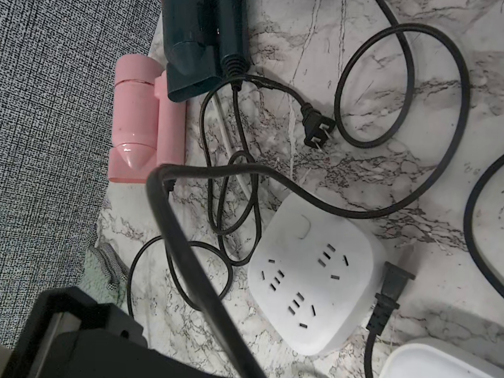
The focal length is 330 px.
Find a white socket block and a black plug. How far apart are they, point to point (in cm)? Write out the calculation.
White socket block: pixel (318, 260), depth: about 23.9 cm
Black plug: pixel (318, 124), depth: about 27.4 cm
Gap across the image: about 10.3 cm
Depth gap = 27.4 - 23.9 = 3.5 cm
Straight-line distance = sqrt(gap across the image^2 + depth gap^2) = sqrt(10.3^2 + 3.5^2) = 10.9 cm
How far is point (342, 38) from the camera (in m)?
0.293
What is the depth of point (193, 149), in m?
0.418
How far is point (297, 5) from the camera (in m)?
0.335
